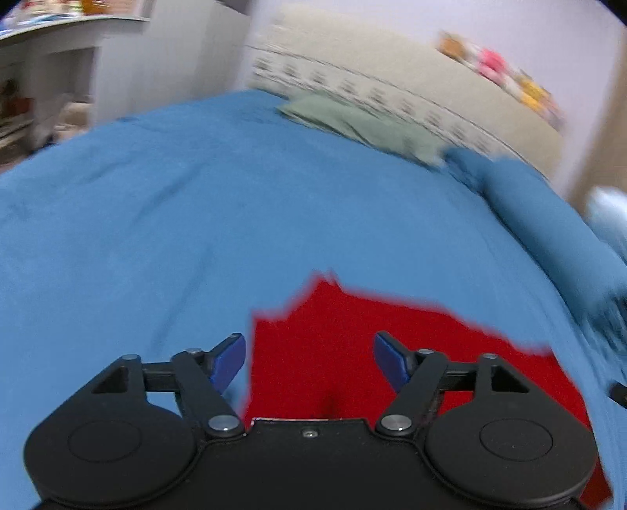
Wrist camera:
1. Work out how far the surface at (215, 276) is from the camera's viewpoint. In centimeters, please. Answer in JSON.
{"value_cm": 27.8}
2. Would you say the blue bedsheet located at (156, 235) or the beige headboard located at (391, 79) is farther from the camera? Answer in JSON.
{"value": "beige headboard"}
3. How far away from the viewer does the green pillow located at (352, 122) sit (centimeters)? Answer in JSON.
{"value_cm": 102.0}
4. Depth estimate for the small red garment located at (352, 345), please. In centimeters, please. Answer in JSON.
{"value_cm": 26.1}
